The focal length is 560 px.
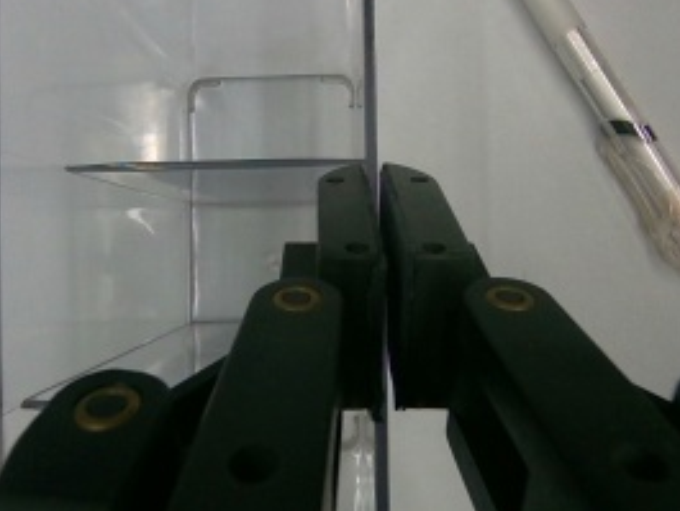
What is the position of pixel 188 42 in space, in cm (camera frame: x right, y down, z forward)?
(-5.2, -7.3, 18.9)

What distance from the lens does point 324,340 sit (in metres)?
0.071

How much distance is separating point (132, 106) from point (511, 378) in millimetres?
169

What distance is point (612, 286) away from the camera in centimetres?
18.6

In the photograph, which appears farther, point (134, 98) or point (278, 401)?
point (134, 98)

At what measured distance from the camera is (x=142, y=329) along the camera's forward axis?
0.631 feet

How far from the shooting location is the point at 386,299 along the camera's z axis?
92 millimetres

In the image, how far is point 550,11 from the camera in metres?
0.180

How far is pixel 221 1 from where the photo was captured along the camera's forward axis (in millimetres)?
188

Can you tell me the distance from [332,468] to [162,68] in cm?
16.7

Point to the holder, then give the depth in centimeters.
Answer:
(173, 124), 19.0 centimeters

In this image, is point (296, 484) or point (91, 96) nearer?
point (296, 484)

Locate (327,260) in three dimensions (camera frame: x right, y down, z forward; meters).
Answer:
(-0.002, 0.001, 0.084)

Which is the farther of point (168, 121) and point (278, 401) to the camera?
point (168, 121)

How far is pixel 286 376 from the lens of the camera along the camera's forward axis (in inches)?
2.54

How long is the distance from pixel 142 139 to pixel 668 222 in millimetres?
179

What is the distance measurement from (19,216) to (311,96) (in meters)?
0.111

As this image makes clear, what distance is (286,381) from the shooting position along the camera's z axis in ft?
0.209
